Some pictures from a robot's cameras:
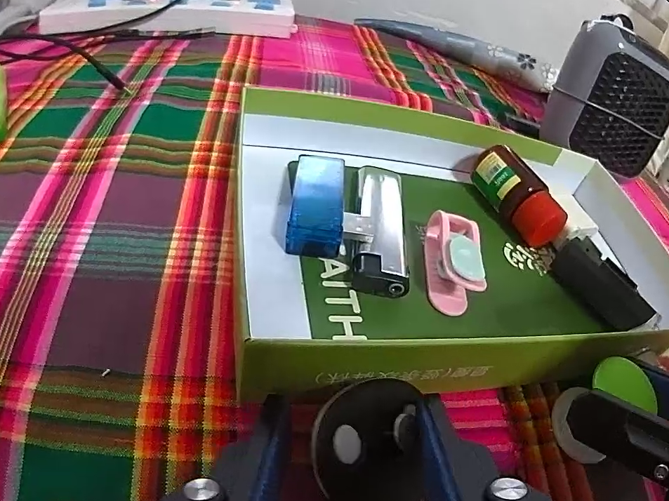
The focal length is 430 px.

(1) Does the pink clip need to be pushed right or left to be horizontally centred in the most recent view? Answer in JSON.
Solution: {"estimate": "left"}
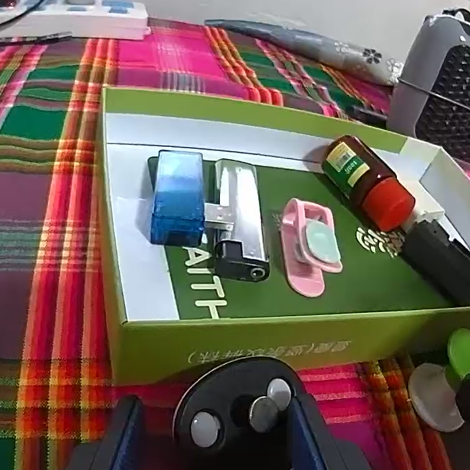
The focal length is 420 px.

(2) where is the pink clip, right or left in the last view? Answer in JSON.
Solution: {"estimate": "right"}
